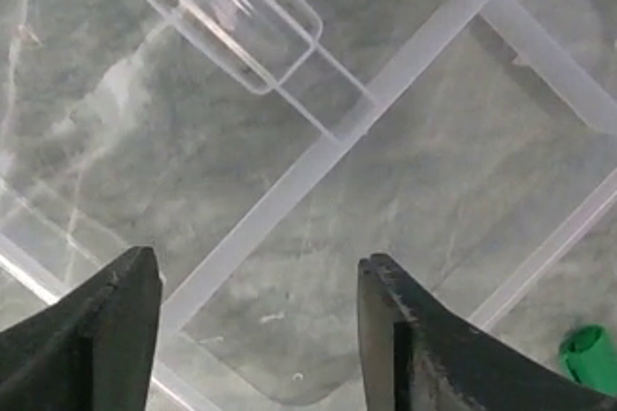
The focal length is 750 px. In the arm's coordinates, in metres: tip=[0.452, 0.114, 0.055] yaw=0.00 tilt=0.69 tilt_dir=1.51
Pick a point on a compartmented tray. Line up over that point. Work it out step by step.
Compartmented tray: pixel (235, 10)
Spot straight below the gripper: (266, 206)
Gap right in the image ≈ -0.008 m
Gap up in the image ≈ 0.050 m
Image right, in the arm's axes = (cos(yaw), sin(yaw)) = (cos(0.00), sin(0.00)) = (1.000, 0.000)
Image up, in the arm's axes = (-sin(yaw), cos(yaw)) = (0.000, 1.000)
Move = gap right × image right + gap up × image up = -0.008 × (1.000, 0.000) + 0.050 × (0.000, 1.000) = (-0.008, 0.050) m
Target = tip + move = (0.452, 0.114) + (-0.008, 0.050) = (0.444, 0.164) m
Distance to move = √((-0.008)² + 0.050²) = 0.051 m
Already lined up (within 0.02 m)? 0.051 ≥ 0.02, so no
